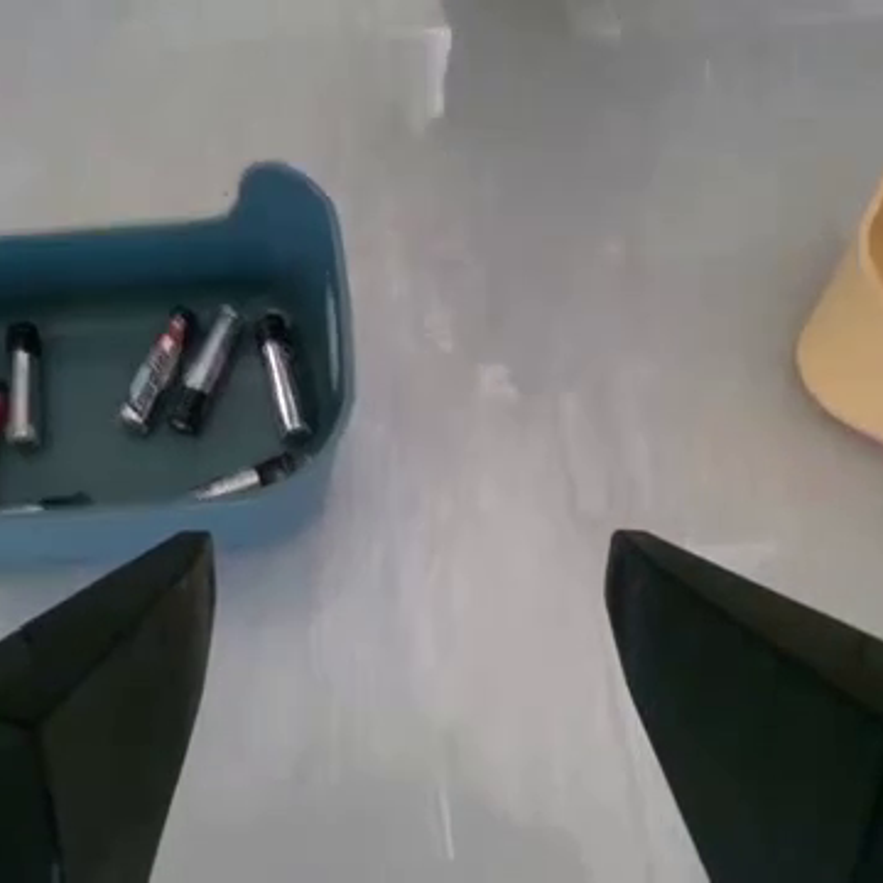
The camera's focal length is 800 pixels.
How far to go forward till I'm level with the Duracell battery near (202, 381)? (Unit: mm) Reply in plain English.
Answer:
146 mm more.
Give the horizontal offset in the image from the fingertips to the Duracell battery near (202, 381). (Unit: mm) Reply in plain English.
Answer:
Estimate: 56 mm left.
